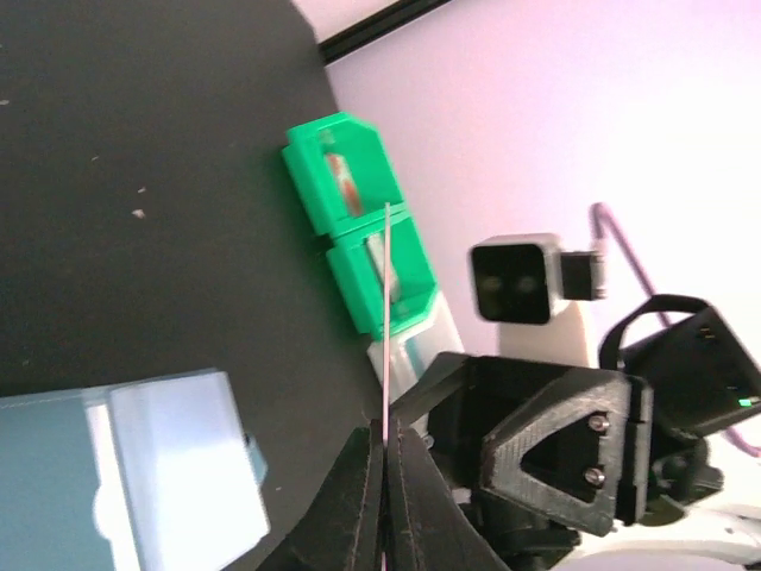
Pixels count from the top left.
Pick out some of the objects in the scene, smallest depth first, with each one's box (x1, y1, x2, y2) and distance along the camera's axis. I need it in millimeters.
blue-gray panel: [0, 391, 113, 571]; 170 mm
green plastic bin: [327, 211, 439, 340]; 492 mm
green plastic bin: [283, 113, 405, 238]; 620 mm

